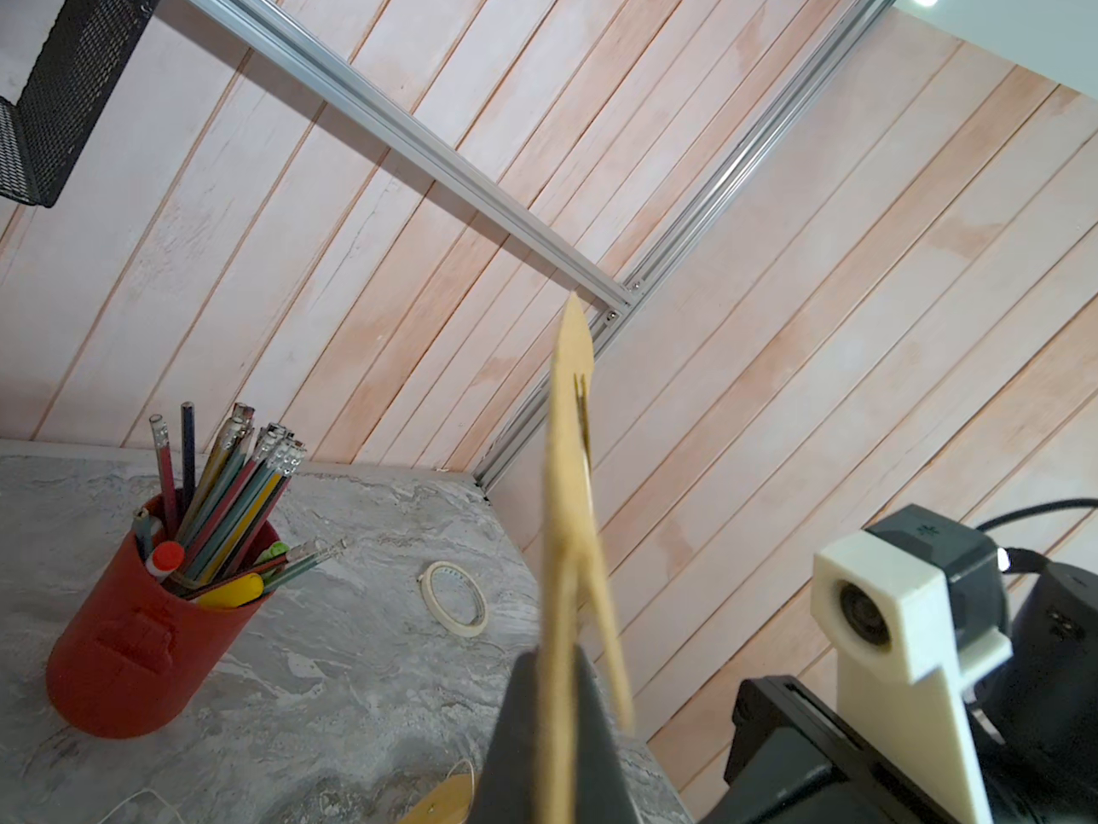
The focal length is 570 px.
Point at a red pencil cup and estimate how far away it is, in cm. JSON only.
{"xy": [141, 645], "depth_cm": 33.3}
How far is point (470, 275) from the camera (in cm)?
71.2
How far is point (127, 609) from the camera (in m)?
0.328
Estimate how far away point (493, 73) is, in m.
0.565
